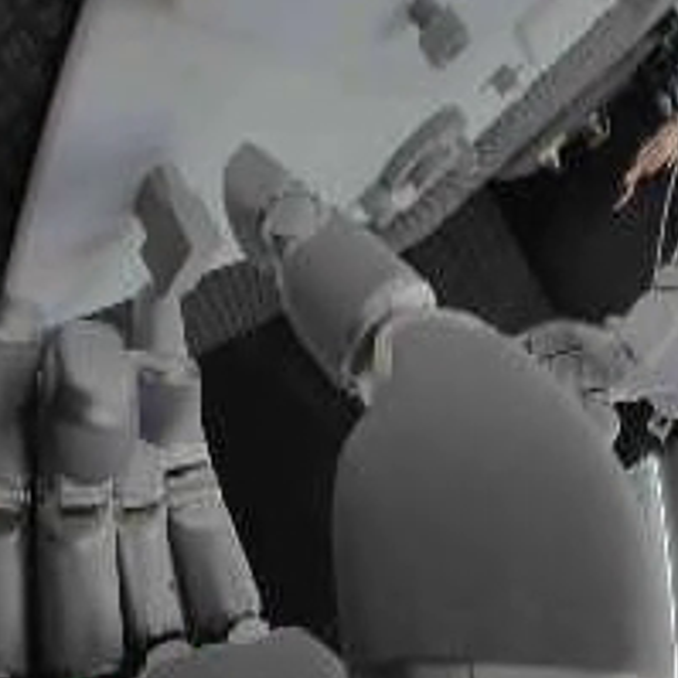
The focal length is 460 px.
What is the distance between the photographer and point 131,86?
86mm

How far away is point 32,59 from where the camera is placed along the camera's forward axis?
6.8 centimetres

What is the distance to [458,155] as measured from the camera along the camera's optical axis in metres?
0.27

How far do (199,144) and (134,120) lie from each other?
1.17 inches

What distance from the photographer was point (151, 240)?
117mm

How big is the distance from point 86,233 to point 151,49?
5.5cm

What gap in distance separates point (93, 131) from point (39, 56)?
0.068 feet

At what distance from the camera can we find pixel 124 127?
0.09 m

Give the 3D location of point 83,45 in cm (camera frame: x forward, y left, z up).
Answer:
(6.8, 4.5, 4.4)

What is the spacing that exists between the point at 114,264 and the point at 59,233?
1.43 inches

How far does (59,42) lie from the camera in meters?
0.07

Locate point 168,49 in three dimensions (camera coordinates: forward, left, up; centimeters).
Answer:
(8.5, 3.4, 4.9)

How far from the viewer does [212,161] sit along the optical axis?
0.449ft

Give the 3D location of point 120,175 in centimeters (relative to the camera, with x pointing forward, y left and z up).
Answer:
(10.8, 5.6, 3.5)

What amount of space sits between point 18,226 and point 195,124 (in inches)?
2.02

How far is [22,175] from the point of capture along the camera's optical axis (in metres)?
0.09

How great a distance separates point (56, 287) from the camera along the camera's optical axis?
125 mm
